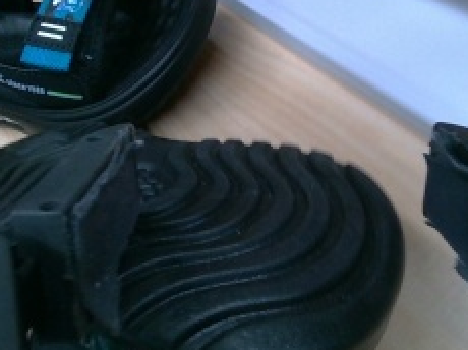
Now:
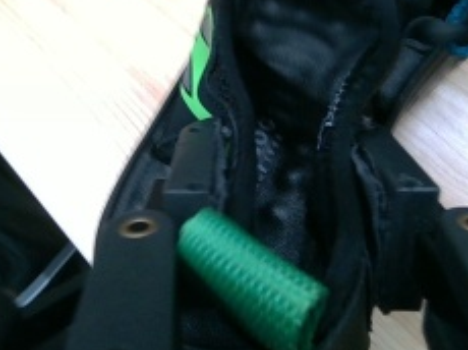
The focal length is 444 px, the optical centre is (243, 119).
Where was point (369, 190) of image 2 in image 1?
on the gripper
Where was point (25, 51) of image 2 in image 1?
out of view
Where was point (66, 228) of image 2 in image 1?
out of view
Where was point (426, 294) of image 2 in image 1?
on the gripper
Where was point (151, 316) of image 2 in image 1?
on the gripper
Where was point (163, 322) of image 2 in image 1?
on the gripper
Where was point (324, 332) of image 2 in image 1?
on the gripper
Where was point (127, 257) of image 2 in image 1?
on the gripper
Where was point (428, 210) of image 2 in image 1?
on the gripper
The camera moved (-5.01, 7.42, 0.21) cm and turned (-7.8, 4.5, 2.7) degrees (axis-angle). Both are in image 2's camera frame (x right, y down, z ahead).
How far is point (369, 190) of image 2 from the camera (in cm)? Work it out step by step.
Same point in image 1: it moves with the camera, so can't triangulate
Depth by eye ≈ 8.0 cm
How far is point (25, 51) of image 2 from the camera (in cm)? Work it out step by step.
Same point in image 1: out of view, so can't triangulate
Depth by eye ≈ 19.0 cm
